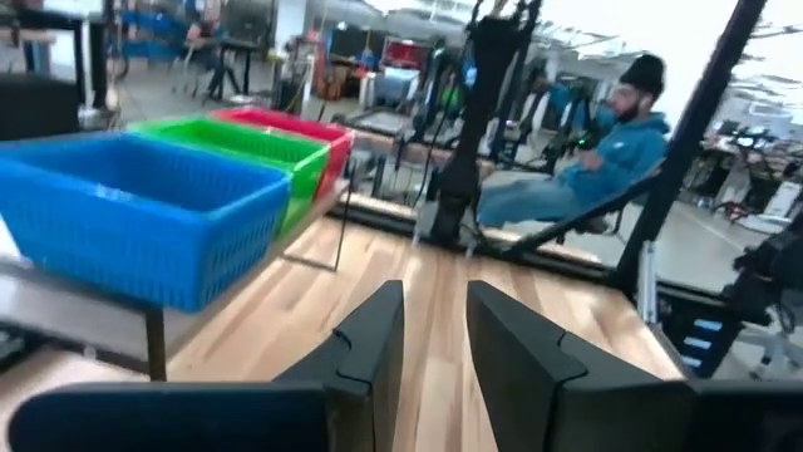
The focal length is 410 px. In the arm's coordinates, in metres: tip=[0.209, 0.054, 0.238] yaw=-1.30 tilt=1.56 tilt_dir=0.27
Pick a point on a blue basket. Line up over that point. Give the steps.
Blue basket: pixel (141, 215)
Where the gripper would land: below the picture
Error right in the picture ~ -0.146 m
Error up in the picture ~ 0.108 m
Picture right, in the arm's axes = (cos(yaw), sin(yaw)) = (cos(-1.30), sin(-1.30)) = (0.267, -0.964)
Picture up, in the arm's axes = (-sin(yaw), cos(yaw)) = (0.964, 0.267)
Move = error right * picture right + error up * picture up = -0.146 * (0.267, -0.964) + 0.108 * (0.964, 0.267) = (0.065, 0.170) m
Goal = tip + move = (0.209, 0.054) + (0.065, 0.170) = (0.274, 0.224) m
Length of the move = sqrt(0.065**2 + 0.170**2) = 0.182 m
Lined up before moving (within 0.02 m)? 0.182 >= 0.02, so no
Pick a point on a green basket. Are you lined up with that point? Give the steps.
Green basket: pixel (274, 150)
Where the gripper would land: below the picture
Error right in the picture ~ -0.145 m
Error up in the picture ~ 0.338 m
Picture right, in the arm's axes = (cos(yaw), sin(yaw)) = (cos(-1.30), sin(-1.30)) = (0.267, -0.964)
Picture up, in the arm's axes = (-sin(yaw), cos(yaw)) = (0.964, 0.267)
Move = error right * picture right + error up * picture up = -0.145 * (0.267, -0.964) + 0.338 * (0.964, 0.267) = (0.287, 0.230) m
Goal = tip + move = (0.209, 0.054) + (0.287, 0.230) = (0.496, 0.284) m
Length of the move = sqrt(0.287**2 + 0.230**2) = 0.368 m
Lined up (within 0.02 m)? 0.368 >= 0.02, so no
